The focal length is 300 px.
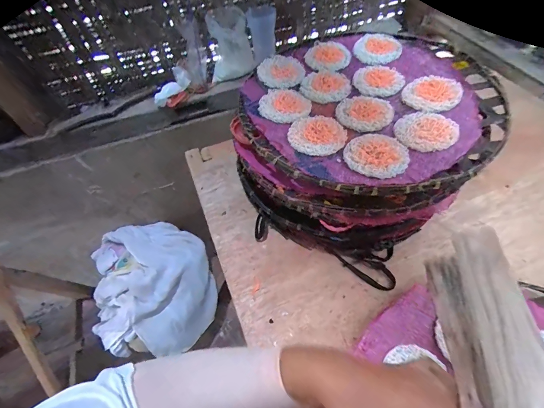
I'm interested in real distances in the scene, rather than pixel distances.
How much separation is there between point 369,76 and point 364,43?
9.3cm

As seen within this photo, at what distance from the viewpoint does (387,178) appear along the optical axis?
36.5 cm

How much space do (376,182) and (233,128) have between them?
0.230 m

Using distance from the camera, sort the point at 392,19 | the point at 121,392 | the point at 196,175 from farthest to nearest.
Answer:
the point at 392,19, the point at 196,175, the point at 121,392

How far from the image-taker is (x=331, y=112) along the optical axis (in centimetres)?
45.5

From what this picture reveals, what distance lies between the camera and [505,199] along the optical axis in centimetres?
49.7

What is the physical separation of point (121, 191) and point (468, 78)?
3.358 feet

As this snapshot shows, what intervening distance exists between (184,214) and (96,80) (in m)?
0.567

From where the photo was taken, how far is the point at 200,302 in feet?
3.885

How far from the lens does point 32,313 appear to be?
4.388 feet

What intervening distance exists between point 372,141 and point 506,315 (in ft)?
0.935

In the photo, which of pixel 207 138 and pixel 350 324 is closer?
pixel 350 324

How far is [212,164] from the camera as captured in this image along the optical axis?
0.591 meters

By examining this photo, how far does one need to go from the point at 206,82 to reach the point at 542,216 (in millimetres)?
866

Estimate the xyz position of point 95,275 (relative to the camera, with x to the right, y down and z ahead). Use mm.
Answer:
(-833, 338, 1421)

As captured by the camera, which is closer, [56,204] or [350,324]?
[350,324]

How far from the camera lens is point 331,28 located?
97.0 centimetres

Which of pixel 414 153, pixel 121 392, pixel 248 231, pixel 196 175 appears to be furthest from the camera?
pixel 196 175

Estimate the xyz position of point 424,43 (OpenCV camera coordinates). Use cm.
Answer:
(27.0, -28.3, 53.0)

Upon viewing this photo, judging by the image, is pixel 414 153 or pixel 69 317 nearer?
pixel 414 153

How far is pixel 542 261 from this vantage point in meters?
0.433

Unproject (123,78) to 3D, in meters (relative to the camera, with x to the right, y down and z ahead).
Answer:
(-0.450, -0.382, 0.911)

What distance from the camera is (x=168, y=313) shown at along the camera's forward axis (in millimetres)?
1114
